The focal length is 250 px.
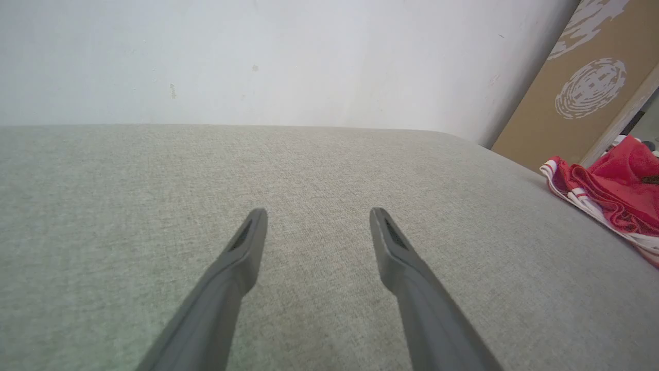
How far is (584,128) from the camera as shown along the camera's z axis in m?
0.638

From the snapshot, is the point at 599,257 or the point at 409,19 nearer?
the point at 599,257

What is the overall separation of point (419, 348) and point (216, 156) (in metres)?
0.183

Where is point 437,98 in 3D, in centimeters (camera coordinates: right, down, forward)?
(29.1, -26.4, 66.4)

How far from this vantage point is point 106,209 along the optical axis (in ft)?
0.402

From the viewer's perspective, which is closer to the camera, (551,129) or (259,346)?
(259,346)

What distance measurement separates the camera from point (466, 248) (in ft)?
0.545

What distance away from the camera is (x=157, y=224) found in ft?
0.402

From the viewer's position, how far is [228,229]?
0.431 ft

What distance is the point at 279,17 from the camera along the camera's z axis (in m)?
0.391

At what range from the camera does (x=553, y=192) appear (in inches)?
12.54

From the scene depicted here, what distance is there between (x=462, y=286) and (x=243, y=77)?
434 mm

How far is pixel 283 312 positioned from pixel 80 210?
0.112 m

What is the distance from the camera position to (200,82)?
39.2 cm

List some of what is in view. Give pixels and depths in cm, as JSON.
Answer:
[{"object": "white wall", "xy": [309, 51], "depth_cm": 44.3}]

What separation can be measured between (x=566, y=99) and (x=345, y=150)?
32.19 inches

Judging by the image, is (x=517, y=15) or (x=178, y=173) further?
(x=517, y=15)

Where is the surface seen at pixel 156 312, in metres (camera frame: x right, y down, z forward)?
(-0.063, 0.042, 0.090)
